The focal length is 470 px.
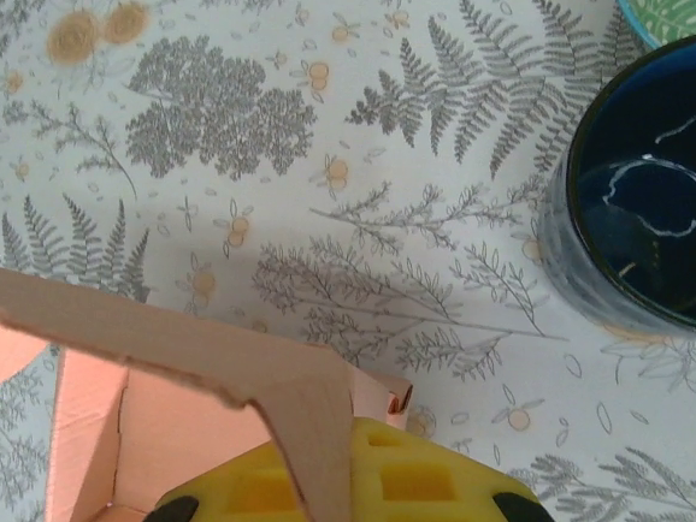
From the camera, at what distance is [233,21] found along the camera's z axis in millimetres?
281

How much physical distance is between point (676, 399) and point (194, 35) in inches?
12.51

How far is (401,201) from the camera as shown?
9.43 inches

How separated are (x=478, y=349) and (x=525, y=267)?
4.4 centimetres

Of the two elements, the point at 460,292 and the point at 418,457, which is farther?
the point at 460,292

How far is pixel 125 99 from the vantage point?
29.1 centimetres

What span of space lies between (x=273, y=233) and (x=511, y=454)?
15.7 cm

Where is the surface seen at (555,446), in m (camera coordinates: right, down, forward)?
(0.091, 0.082, 0.206)

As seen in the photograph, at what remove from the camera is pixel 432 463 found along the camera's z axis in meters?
0.072

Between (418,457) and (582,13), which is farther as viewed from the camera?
(582,13)

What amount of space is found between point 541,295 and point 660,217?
6.1 cm

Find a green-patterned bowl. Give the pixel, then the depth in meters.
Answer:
[672, 0], 0.218 meters

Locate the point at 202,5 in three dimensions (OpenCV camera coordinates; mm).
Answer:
(-90, -159, 289)

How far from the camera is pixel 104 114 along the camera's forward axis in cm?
29.3

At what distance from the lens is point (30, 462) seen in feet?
0.870

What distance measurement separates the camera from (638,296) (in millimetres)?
131

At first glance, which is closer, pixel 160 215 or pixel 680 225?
pixel 680 225

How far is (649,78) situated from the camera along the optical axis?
0.480 ft
